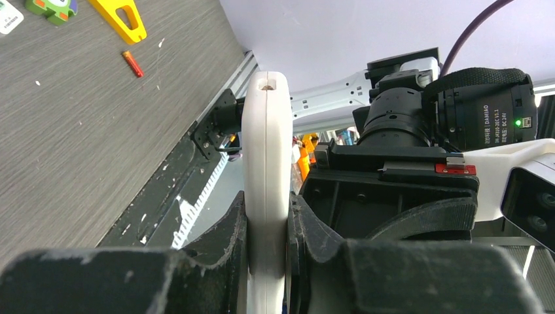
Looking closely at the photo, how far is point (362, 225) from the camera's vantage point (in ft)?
0.560

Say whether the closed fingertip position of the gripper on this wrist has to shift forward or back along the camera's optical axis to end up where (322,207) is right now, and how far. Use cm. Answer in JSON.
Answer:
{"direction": "forward", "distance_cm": 3.6}

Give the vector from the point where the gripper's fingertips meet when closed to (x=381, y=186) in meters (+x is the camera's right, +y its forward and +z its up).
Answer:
(0.066, 0.021, 0.001)

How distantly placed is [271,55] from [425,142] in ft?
2.357

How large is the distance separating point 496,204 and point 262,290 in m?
0.154

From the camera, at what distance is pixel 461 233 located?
0.163m

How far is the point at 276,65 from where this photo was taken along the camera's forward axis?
865mm

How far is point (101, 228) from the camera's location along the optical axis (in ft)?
1.240

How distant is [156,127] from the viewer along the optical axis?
486mm

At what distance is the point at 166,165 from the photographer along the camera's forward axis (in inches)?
19.52

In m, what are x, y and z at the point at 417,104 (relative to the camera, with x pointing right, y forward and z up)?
(0.120, 0.241, 0.045)

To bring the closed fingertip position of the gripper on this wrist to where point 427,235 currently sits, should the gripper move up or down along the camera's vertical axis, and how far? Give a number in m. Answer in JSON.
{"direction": "down", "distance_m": 0.028}

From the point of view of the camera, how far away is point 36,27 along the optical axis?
1.104ft

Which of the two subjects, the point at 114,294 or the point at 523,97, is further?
the point at 523,97

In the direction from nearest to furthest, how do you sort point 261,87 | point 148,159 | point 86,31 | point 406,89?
point 261,87
point 406,89
point 86,31
point 148,159

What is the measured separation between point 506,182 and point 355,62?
70.5 centimetres

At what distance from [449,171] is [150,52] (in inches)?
19.71

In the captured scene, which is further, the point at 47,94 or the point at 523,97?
the point at 47,94

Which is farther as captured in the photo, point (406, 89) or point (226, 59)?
point (226, 59)

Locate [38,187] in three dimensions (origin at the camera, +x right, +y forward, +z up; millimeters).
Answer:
(-273, 319, -34)

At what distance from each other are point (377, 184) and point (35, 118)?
0.379 m

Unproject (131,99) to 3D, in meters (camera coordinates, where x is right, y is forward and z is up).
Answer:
(-0.232, 0.447, 0.092)

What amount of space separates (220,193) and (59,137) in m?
0.336

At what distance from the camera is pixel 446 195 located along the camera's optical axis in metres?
0.157

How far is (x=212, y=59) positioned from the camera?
2.171 ft

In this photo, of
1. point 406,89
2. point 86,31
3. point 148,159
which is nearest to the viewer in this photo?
point 406,89

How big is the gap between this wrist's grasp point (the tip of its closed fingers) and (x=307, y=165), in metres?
0.927
